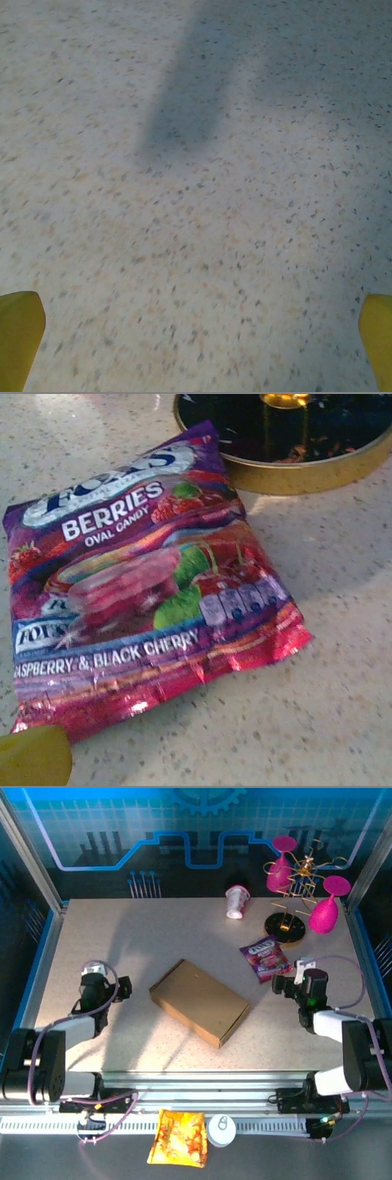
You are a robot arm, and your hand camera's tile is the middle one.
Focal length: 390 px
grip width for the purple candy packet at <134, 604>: 10.8 cm
